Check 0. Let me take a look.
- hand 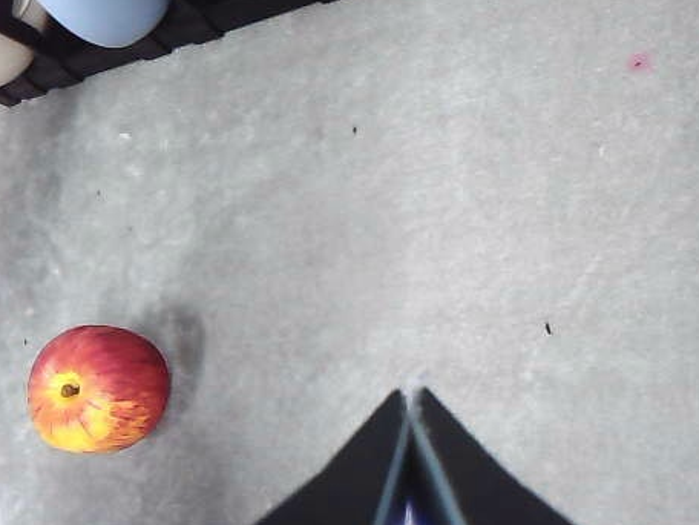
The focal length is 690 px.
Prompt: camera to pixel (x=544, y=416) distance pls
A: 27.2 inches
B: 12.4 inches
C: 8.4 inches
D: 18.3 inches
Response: B

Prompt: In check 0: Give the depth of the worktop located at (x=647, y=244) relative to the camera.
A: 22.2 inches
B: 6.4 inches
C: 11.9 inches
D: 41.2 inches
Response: C

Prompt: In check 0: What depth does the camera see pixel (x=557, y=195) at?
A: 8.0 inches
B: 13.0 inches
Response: B

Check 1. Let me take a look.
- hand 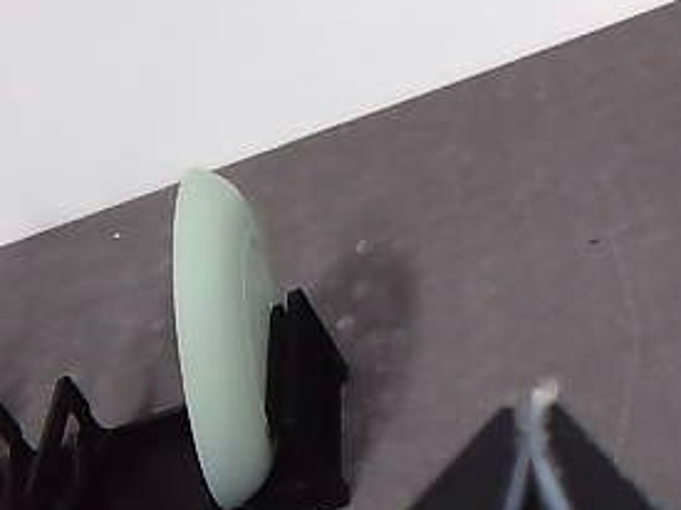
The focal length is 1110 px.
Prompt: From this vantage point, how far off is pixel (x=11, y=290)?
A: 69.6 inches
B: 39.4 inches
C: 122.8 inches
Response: B

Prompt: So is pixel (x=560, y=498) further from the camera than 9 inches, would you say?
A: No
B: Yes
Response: A

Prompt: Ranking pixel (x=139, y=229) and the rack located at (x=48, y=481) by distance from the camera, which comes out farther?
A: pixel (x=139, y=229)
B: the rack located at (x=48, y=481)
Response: A

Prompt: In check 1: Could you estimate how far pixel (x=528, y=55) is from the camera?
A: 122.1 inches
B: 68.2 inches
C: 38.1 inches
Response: C

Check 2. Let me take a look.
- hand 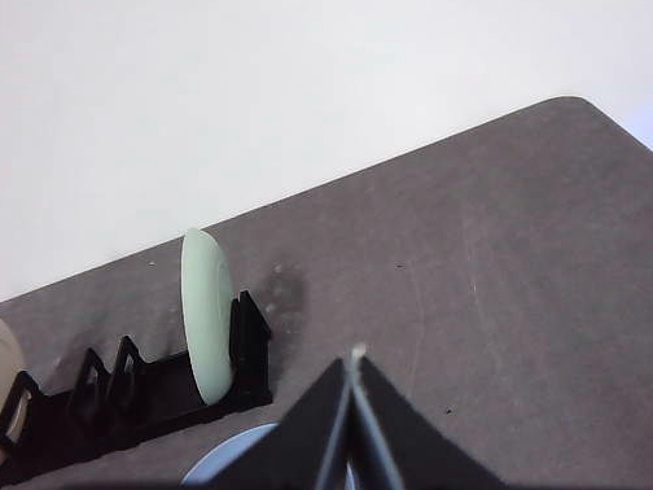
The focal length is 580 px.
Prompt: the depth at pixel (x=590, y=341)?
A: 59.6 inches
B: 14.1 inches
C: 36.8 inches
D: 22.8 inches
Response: D

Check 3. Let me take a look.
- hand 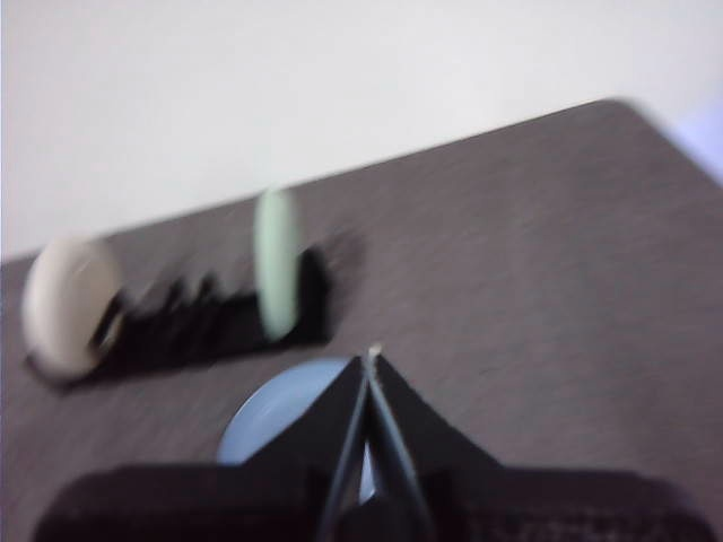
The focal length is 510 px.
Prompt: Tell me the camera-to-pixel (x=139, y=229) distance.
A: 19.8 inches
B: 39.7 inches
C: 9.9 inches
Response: B

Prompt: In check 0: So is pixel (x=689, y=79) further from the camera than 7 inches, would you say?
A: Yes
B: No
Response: A

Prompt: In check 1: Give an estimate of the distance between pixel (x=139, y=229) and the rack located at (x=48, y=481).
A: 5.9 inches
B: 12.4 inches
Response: B

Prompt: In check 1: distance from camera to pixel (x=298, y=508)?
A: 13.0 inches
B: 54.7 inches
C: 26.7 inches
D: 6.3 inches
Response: C

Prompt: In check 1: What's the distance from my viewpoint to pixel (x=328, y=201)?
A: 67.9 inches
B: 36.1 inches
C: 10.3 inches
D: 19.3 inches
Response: B

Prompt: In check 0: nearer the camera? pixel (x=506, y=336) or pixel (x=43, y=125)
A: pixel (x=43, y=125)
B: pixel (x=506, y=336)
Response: B

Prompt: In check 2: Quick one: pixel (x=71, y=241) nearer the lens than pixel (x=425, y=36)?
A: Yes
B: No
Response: B

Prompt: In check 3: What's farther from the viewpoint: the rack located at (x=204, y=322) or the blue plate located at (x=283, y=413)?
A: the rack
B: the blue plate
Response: A

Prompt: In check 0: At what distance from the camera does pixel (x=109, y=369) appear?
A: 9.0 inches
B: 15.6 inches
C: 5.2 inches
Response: B

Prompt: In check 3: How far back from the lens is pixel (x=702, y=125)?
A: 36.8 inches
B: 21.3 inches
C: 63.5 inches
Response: A

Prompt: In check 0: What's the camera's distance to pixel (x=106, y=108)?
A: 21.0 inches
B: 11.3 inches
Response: A

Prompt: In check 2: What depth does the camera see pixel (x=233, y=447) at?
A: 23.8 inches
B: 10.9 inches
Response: A

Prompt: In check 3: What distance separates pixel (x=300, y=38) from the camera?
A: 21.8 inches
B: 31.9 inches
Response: B

